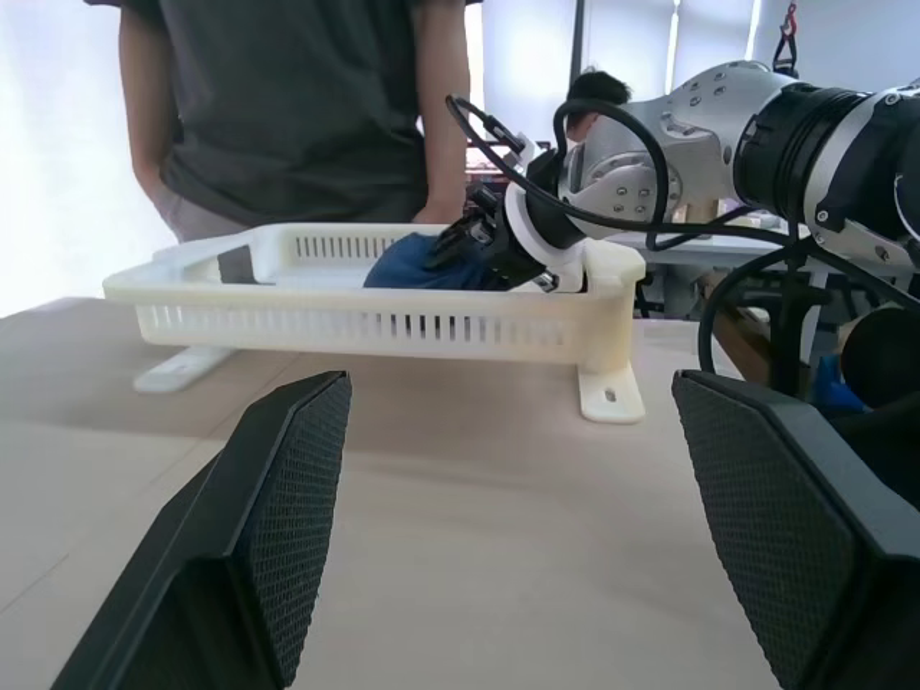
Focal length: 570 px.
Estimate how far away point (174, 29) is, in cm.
75.6
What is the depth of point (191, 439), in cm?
38.1
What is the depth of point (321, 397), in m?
0.086
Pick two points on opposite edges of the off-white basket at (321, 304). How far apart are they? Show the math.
True span ≈ 38.8 cm
Edge pixels: (104, 284), (630, 334)
Span in the image = sqrt((630 - 104)^2 + (334 - 284)^2) = 528 px
